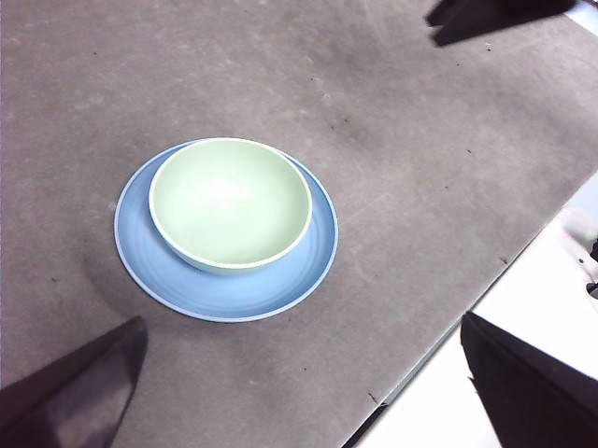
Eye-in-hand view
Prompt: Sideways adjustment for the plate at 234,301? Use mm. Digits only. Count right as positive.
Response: -63

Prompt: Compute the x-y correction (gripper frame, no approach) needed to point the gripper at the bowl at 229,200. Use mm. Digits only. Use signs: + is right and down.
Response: [-78, 55]

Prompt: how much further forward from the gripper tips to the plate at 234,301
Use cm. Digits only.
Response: 21.6

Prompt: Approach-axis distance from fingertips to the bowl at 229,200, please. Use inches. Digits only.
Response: 11.8

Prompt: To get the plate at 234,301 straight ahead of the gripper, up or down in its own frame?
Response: down

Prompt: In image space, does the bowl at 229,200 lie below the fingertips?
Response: no

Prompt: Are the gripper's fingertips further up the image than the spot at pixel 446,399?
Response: yes

